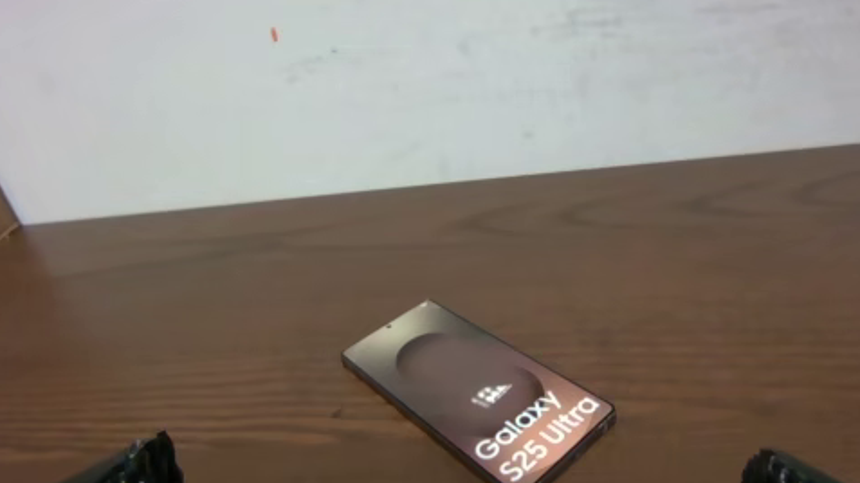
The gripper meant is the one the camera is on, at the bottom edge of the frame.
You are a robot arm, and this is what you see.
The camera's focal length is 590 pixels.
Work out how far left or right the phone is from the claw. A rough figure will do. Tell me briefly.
Roughly 1 inch right for the phone.
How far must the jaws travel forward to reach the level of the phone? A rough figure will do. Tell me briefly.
Approximately 7 inches.
